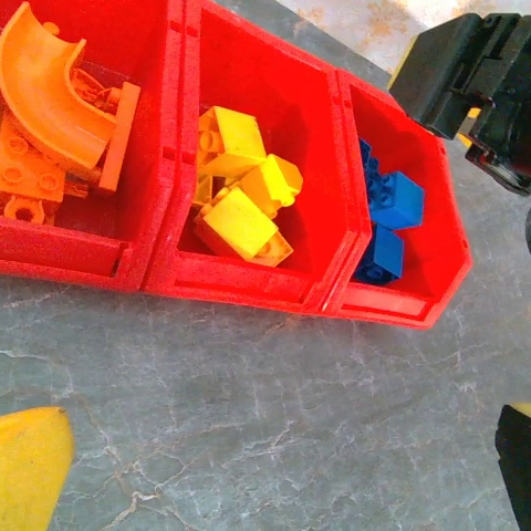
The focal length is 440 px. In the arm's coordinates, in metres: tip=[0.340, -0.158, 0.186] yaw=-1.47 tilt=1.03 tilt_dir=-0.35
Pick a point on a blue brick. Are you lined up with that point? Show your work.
Blue brick: pixel (395, 198)
Where the gripper would land, going straight down: (88, 450)
Gap right in the image ≈ 0.186 m
Gap up in the image ≈ 0.185 m
Image right, in the arm's axes = (cos(yaw), sin(yaw)) = (cos(-1.47), sin(-1.47)) = (0.101, -0.995)
Image up, in the arm's axes = (-sin(yaw), cos(yaw)) = (0.995, 0.101)
Move = gap right × image right + gap up × image up = 0.186 × (0.101, -0.995) + 0.185 × (0.995, 0.101) = (0.203, -0.166) m
Target = tip + move = (0.340, -0.158) + (0.203, -0.166) = (0.543, -0.324) m
Distance to move = √(0.203² + (-0.166)²) = 0.262 m
Lined up (within 0.02 m)? 0.262 ≥ 0.02, so no
